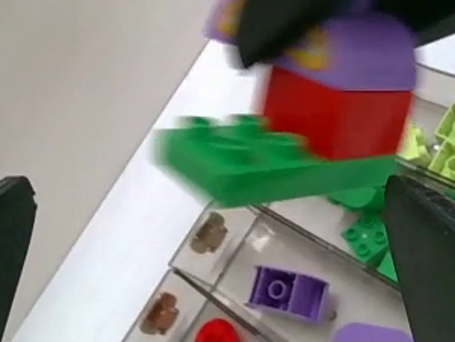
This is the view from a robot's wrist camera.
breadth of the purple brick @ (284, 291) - 3.2 centimetres.
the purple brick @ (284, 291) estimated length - 5.7 centimetres.
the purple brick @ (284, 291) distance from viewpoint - 44.2 centimetres.
